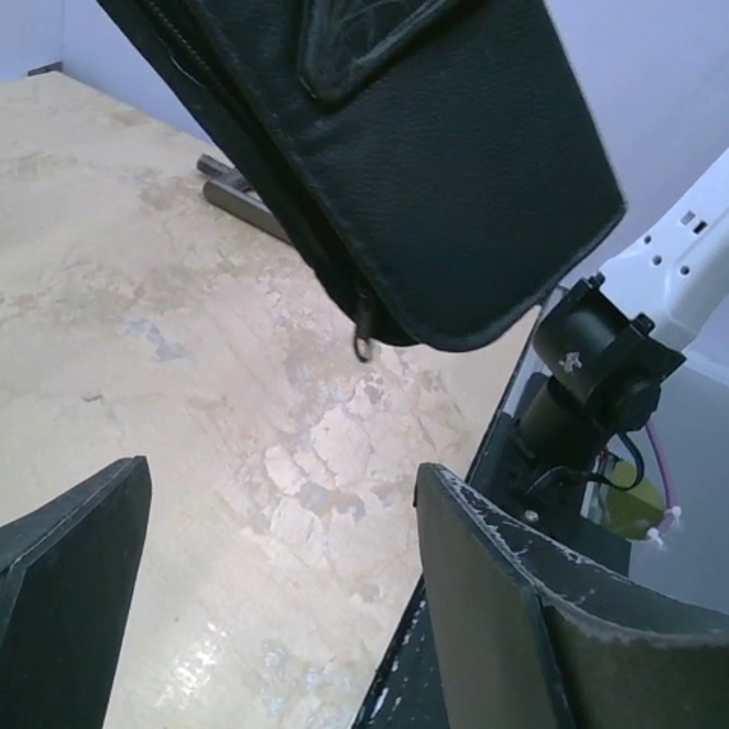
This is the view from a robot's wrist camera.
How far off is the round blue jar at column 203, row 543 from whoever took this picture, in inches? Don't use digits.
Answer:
not in the image
